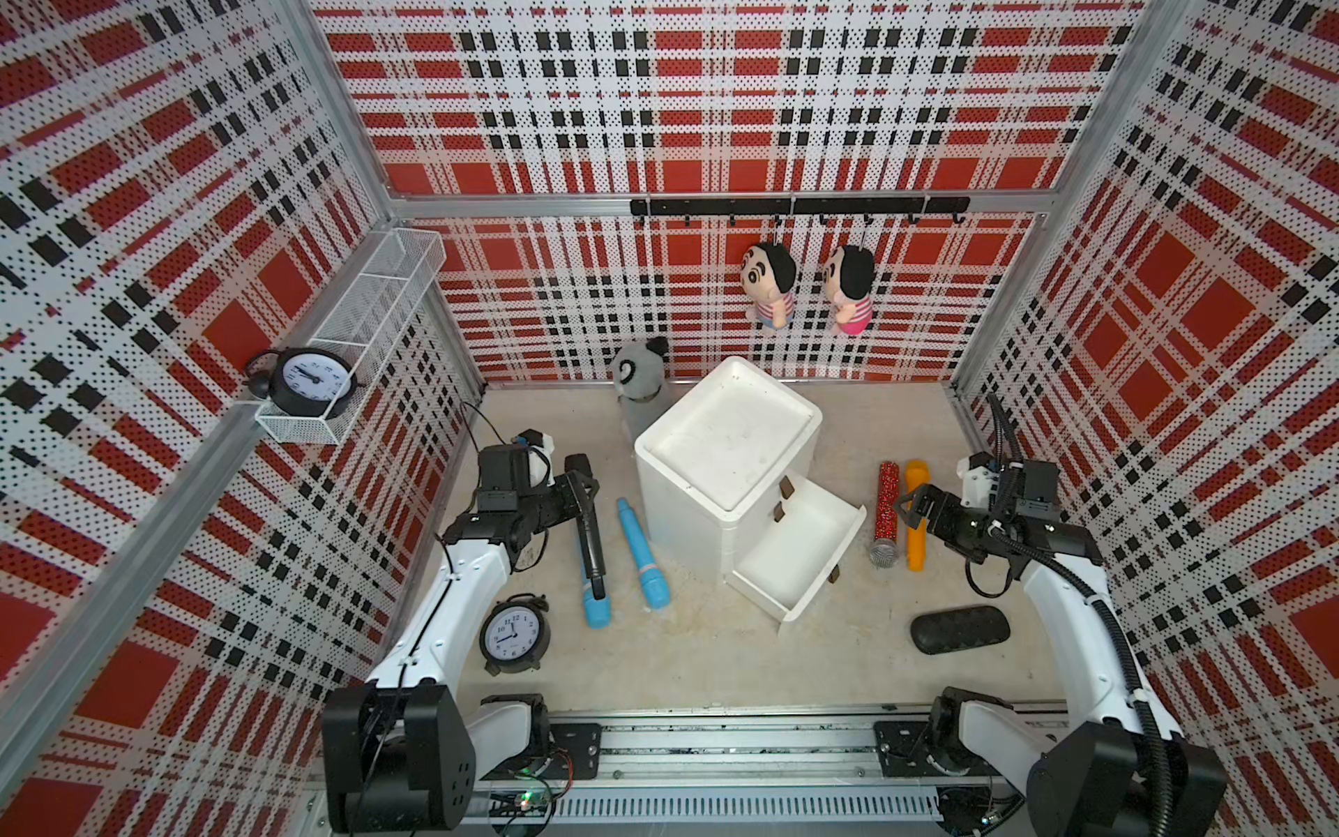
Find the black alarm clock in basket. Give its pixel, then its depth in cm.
(313, 382), 65.2 cm
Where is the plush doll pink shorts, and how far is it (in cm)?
(849, 273), 95.6 cm
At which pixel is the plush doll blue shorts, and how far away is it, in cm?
(768, 270), 92.9 cm
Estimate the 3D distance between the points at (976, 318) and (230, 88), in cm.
130.8
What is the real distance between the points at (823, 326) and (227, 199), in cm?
102.6
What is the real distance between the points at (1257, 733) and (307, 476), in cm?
128.2
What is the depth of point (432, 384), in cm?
110.2
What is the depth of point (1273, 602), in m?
0.598
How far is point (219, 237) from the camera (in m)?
0.608
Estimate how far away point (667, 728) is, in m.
0.781
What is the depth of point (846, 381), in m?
1.287
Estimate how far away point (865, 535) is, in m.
0.978
